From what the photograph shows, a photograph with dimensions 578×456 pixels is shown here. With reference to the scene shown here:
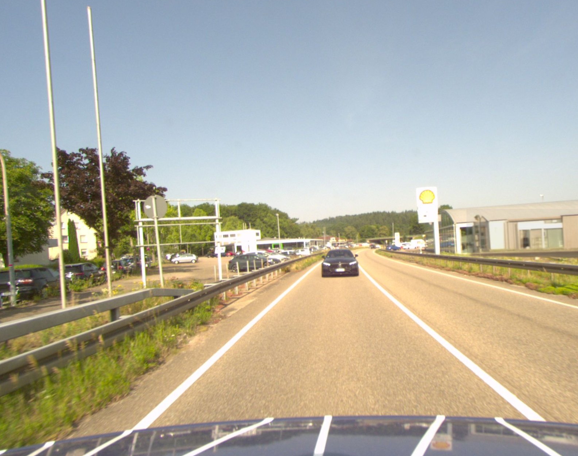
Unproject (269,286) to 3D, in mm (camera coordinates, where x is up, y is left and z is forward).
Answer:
(-2654, 745, 15043)

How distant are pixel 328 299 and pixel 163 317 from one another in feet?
18.7

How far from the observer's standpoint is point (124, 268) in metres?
29.1

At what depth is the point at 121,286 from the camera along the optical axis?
20648 mm

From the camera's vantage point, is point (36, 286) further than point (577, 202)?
No

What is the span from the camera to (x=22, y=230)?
3566cm

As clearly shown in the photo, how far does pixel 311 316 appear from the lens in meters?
7.93

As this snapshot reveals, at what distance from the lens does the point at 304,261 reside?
27335mm

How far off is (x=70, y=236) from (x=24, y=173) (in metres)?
40.3

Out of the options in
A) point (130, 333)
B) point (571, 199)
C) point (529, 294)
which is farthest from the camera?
point (571, 199)

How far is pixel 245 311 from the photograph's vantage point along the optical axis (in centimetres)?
905

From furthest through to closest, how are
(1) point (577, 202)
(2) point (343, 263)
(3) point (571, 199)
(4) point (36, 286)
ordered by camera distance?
(3) point (571, 199)
(1) point (577, 202)
(2) point (343, 263)
(4) point (36, 286)

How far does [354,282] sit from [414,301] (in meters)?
5.77

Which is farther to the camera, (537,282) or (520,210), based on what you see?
(520,210)

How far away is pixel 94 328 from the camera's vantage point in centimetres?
481

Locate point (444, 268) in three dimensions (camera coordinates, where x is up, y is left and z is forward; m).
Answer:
(-2.50, -9.72, 19.49)

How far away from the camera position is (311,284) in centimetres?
1464

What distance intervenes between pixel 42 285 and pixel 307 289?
36.1 ft

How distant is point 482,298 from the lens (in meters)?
9.15

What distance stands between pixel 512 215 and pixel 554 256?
16599 mm

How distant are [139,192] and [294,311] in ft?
64.3

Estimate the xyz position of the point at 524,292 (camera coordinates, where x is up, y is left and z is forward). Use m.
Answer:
(-2.09, -7.67, 9.82)

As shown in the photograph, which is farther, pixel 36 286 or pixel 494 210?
pixel 494 210
